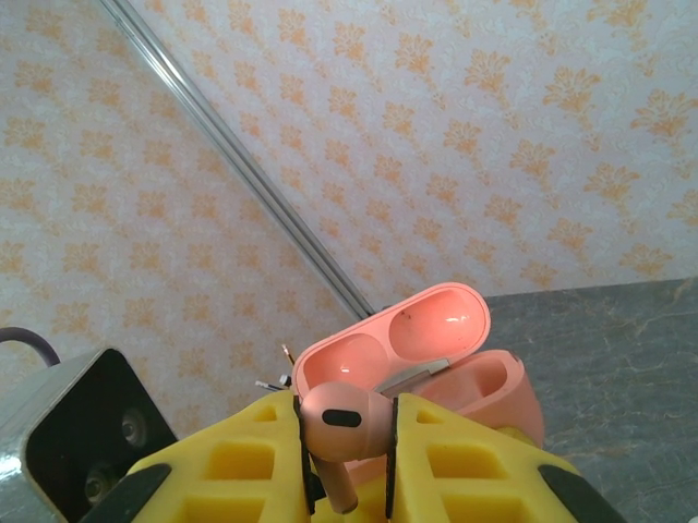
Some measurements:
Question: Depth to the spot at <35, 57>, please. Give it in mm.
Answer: The spot at <35, 57> is at a depth of 656 millimeters.

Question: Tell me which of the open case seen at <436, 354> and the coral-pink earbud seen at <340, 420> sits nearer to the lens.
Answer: Comparing the open case seen at <436, 354> and the coral-pink earbud seen at <340, 420>, the smaller distance from the camera belongs to the coral-pink earbud.

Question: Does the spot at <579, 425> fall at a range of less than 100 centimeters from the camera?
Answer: Yes

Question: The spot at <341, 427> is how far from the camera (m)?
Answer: Looking through the camera, the spot at <341, 427> is about 0.081 meters away.

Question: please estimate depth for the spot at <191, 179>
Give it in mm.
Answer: Along the camera's viewing axis, the spot at <191, 179> is 789 millimeters out.

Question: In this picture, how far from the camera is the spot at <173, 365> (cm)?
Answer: In this image, the depth of the spot at <173, 365> is roughly 72.0 centimeters.

